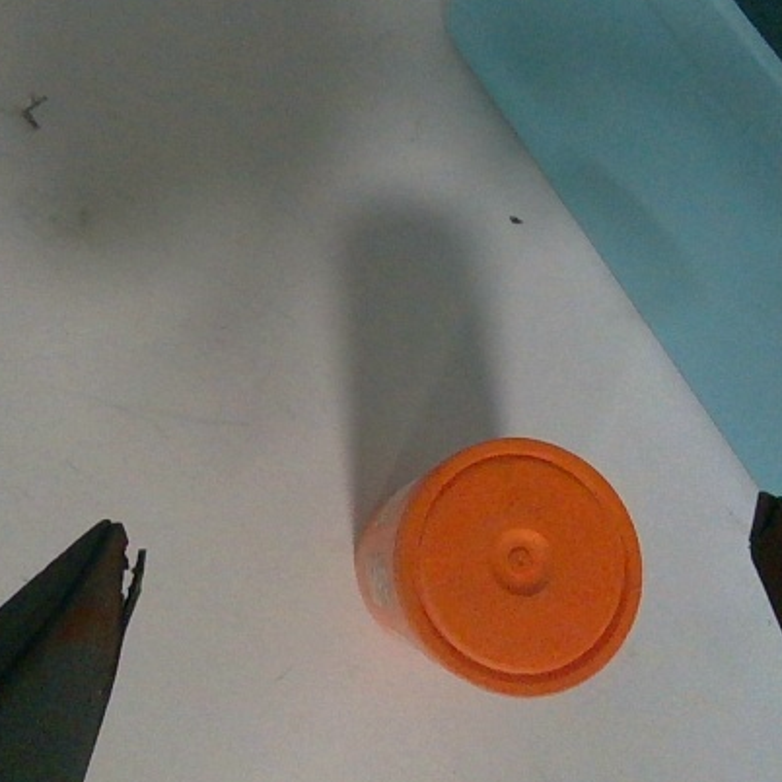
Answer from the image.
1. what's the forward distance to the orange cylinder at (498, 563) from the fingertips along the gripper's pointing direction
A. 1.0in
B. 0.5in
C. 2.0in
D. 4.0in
A
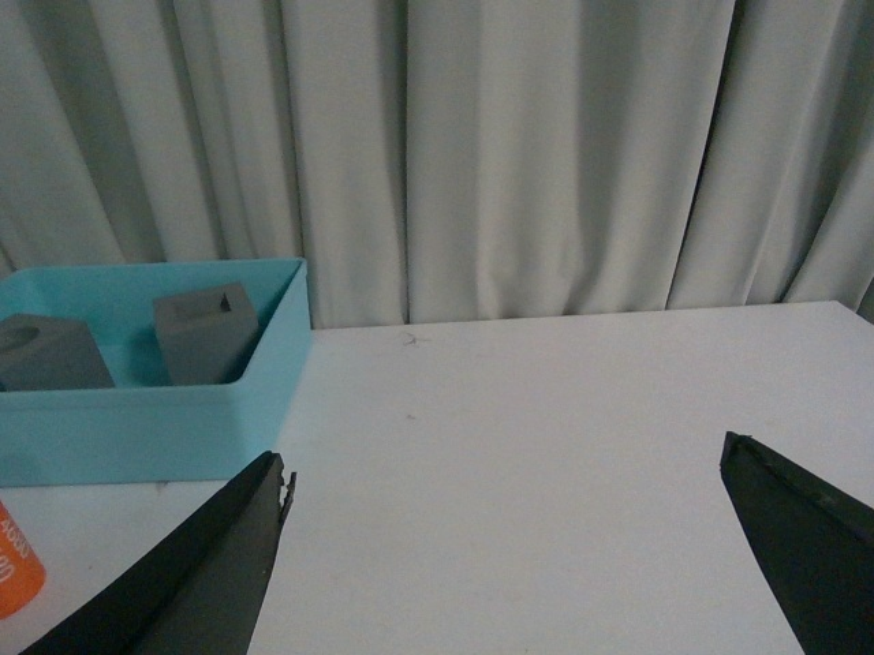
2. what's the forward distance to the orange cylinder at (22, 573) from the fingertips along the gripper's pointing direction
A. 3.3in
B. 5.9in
B
